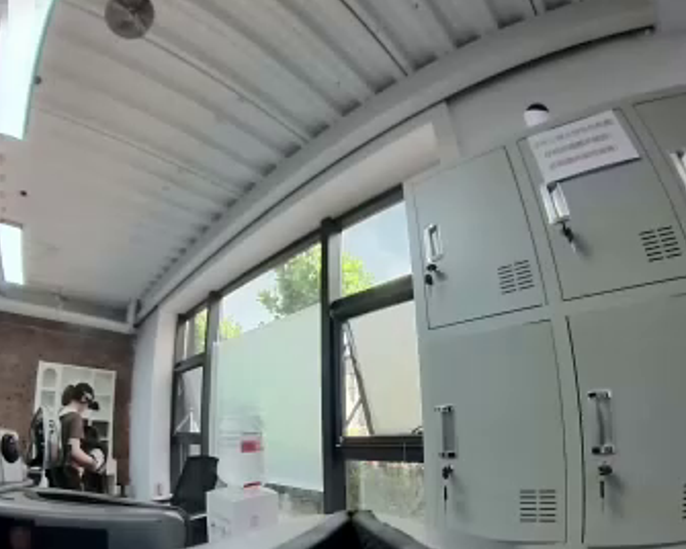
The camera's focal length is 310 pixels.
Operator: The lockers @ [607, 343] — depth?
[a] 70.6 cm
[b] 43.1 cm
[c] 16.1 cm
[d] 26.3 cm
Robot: b
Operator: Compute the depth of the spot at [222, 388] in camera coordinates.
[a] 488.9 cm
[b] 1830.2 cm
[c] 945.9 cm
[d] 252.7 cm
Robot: d
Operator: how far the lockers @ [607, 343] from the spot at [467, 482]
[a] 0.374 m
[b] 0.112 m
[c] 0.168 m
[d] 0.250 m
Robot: a
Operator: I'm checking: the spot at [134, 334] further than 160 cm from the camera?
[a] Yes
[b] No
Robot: a
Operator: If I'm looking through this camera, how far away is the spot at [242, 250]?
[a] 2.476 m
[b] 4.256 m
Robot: a
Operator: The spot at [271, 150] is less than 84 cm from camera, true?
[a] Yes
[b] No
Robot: b
